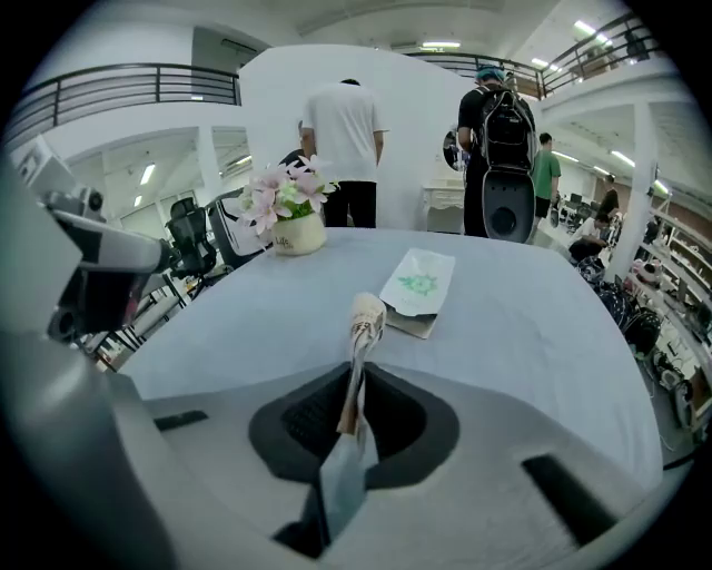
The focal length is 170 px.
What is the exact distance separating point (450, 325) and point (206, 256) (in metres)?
2.336

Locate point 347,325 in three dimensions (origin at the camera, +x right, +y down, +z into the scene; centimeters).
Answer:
(-1.1, 5.3, 18.6)

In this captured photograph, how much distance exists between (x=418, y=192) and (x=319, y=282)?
2373mm

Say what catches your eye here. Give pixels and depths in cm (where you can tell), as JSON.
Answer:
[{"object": "white packet", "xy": [419, 288], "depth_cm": 17.9}, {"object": "thin paper wrapper", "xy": [366, 322]}]

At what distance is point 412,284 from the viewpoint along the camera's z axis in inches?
7.37

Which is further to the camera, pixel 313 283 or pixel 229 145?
pixel 229 145

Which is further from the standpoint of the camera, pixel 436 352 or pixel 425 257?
pixel 425 257

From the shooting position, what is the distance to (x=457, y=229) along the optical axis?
2189mm

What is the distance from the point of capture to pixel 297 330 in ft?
0.612

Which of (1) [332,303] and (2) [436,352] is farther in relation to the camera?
(1) [332,303]

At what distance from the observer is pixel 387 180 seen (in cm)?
211.5

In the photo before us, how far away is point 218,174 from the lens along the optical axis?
197.2 centimetres

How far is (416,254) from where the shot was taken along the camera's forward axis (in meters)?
0.232

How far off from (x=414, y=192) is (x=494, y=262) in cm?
227.0

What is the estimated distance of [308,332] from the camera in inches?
7.17

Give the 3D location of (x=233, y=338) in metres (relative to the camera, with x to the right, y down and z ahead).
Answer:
(-0.159, 0.076, 0.179)

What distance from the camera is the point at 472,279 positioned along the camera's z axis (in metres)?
0.218

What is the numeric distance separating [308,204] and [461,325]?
1.083 ft
